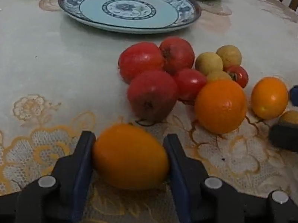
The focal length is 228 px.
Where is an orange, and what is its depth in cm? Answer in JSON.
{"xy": [130, 157], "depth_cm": 9.5}
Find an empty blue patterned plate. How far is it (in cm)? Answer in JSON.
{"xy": [129, 9], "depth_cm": 27.6}
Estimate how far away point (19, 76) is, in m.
0.17
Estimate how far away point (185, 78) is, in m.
0.15
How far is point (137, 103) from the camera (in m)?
0.14
